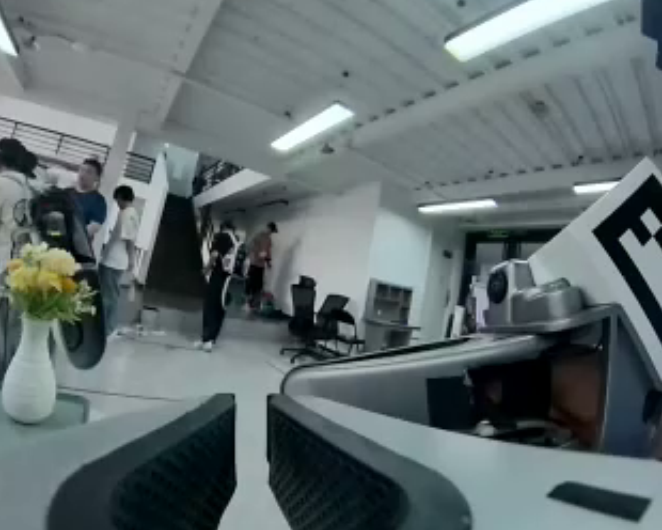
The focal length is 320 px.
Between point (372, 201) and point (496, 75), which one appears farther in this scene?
point (372, 201)

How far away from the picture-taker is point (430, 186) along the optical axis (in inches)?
194.05

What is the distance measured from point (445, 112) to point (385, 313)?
3.026m

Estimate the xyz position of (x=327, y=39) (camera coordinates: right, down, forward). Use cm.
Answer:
(4.4, -169.5, 213.9)

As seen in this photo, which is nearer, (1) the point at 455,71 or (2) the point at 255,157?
(1) the point at 455,71

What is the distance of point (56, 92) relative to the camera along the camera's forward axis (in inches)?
109.96

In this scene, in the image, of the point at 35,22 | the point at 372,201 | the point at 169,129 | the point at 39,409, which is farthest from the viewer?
the point at 372,201

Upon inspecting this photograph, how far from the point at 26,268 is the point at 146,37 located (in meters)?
2.777

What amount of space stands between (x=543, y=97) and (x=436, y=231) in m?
3.341

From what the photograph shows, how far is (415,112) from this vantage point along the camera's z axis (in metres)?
2.895

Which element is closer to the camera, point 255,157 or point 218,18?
point 218,18

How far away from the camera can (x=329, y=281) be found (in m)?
5.116

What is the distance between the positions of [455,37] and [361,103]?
1528 millimetres

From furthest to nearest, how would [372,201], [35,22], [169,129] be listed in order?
[372,201] > [169,129] > [35,22]

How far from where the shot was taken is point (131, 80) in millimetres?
2734

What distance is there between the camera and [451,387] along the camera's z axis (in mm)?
102

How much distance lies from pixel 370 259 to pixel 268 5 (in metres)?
3.528

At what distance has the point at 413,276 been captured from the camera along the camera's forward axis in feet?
17.417

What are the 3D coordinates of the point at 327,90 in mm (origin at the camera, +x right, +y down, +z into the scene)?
(22, -1643, 2837)

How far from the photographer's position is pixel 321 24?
1988mm

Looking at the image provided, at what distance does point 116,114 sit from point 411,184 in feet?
14.015

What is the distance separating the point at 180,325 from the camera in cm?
397.2

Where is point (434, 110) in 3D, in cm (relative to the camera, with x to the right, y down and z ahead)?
(97.6, -136.3, 275.0)
